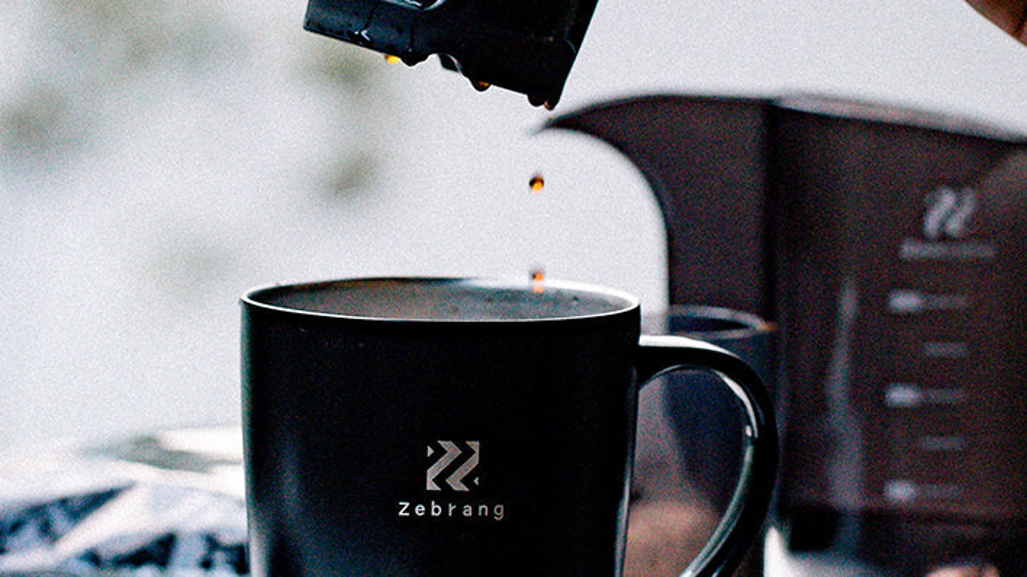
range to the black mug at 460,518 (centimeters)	53.6
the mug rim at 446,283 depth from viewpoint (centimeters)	61.3
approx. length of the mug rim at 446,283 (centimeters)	8.7
